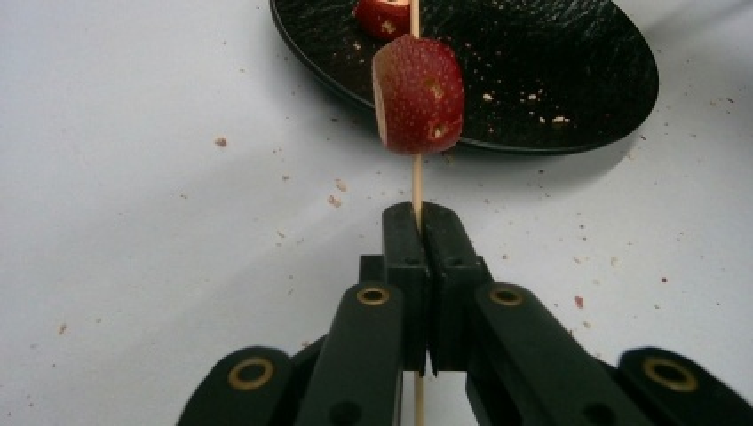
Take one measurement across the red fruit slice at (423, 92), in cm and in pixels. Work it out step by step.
Real size: about 2.1 cm
Endpoints: (375, 101), (464, 86)
Apparent size = sqrt((464 - 375)^2 + (101 - 86)^2) = 90 px
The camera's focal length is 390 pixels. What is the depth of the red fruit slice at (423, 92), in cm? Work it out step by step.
Distance = focal length * real size / apparent size = 390 * 2.1 / 90 = 9.1 cm
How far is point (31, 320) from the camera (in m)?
0.113
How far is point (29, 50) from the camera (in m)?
0.172
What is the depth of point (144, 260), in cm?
12.8
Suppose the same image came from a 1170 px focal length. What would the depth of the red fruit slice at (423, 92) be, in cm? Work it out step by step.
Distance = focal length * real size / apparent size = 1170 * 2.1 / 90 = 27.3 cm
